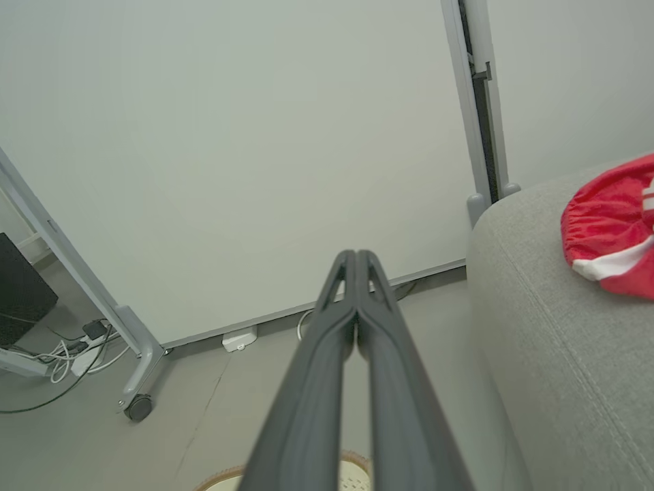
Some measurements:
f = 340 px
- farther one between point [330, 198] and point [444, 61]: Point [330, 198].
- point [5, 322] vs point [409, 148] farther: Point [5, 322].
- 3D distance between point [330, 198] and point [444, 61]: 35.9 cm.
- point [161, 411] z-depth: 88.7 cm.
- true distance point [163, 194] to point [442, 133]: 63.1 cm.
